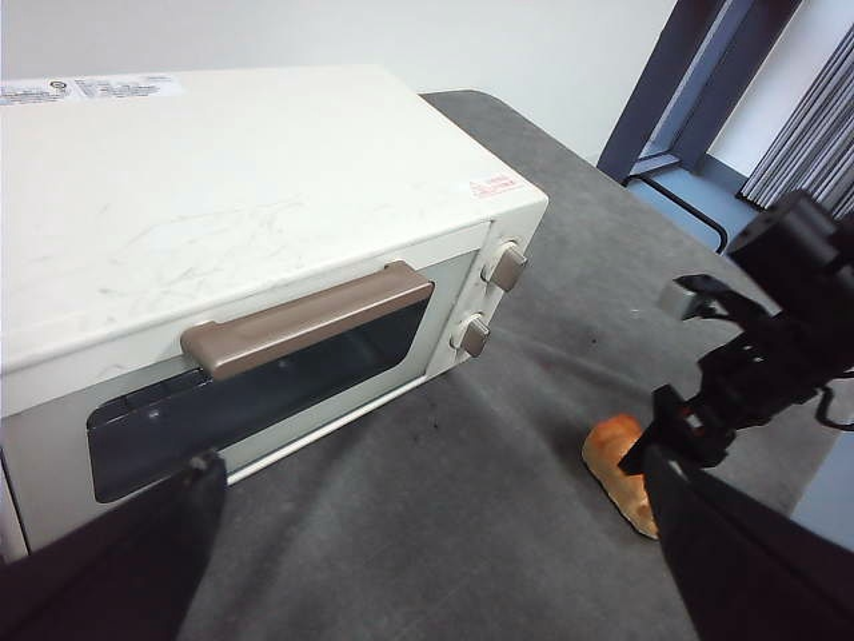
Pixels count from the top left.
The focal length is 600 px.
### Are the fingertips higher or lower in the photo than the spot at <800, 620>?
In the photo, the fingertips appear higher than the spot at <800, 620>.

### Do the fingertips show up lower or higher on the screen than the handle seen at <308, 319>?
The fingertips are lower in the photo.

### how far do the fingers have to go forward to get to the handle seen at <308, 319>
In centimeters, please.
16.9 cm or so.

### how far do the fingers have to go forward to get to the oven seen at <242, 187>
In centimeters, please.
23.4 cm or so.

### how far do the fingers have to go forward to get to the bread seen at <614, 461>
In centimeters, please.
33.2 cm or so.

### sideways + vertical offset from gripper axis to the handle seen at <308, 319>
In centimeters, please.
Move 6.3 cm to the left and 3.1 cm down.

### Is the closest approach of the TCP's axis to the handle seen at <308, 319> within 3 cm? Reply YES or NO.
NO

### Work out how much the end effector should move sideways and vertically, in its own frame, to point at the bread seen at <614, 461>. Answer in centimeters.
The sideways and vertical offset from the gripper's axis to the bread seen at <614, 461> is 14.8 cm to the right and 21.8 cm down.

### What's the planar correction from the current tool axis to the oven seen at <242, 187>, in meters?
The sideways and vertical offset from the gripper's axis to the oven seen at <242, 187> is 0.108 m to the left and 0.023 m up.

